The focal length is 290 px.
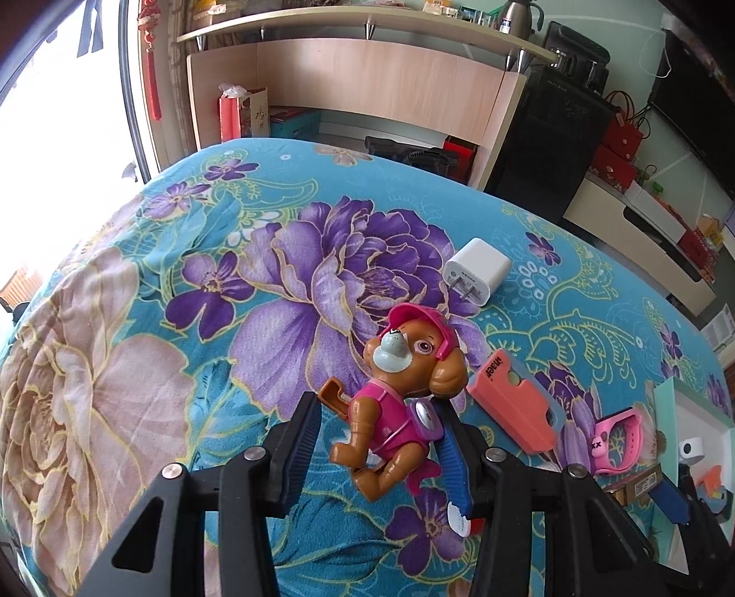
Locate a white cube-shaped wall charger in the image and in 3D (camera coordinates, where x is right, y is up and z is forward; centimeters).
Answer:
[476,277], at (7.9, 1.6, 19.8)

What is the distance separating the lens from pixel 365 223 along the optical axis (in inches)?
9.85

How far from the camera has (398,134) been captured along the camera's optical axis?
4.452 ft

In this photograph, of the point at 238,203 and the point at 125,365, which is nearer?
the point at 125,365

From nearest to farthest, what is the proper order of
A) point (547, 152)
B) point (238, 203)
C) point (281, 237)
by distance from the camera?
point (281, 237) → point (238, 203) → point (547, 152)

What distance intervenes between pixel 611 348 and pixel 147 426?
0.370m

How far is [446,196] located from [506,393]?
0.752 feet

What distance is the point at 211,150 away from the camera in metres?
0.336

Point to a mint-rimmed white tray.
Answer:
(664, 400)

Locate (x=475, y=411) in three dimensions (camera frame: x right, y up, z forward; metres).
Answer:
(0.065, -0.067, 0.155)

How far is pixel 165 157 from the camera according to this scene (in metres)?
1.001

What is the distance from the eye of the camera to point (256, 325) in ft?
0.566

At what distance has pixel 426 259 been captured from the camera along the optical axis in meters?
0.234

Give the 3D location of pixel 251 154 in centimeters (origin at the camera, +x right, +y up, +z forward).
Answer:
(-15.1, 19.2, 32.2)

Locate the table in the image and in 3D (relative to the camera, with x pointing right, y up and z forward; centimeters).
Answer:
(132, 321), at (-16.8, -1.2, 15.5)

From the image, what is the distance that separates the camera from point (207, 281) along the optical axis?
18.5 cm

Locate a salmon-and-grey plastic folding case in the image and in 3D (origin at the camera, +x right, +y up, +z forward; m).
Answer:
(516,407), at (0.086, -0.061, 0.140)

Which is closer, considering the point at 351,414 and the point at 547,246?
the point at 351,414

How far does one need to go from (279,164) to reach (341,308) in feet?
0.732

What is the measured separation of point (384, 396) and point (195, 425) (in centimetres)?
11.0

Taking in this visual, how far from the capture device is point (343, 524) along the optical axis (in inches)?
4.18
